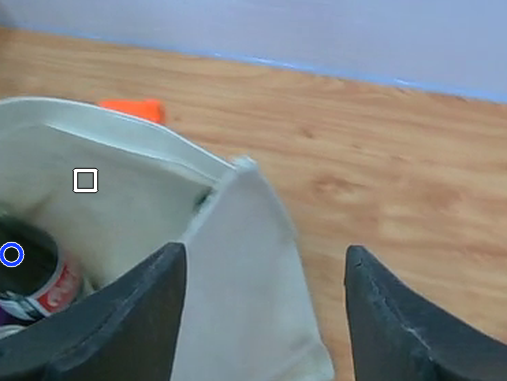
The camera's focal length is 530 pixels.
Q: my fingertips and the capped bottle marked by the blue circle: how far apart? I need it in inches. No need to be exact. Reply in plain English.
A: Right now, the capped bottle marked by the blue circle is 10 inches from the gripper tips.
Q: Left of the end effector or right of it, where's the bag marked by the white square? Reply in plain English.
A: With respect to the fingers, the bag marked by the white square is located on the left.
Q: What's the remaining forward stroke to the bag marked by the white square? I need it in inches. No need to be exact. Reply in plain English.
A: The bag marked by the white square lies ahead of the gripper tips, along the gripper axis, by 7 inches.
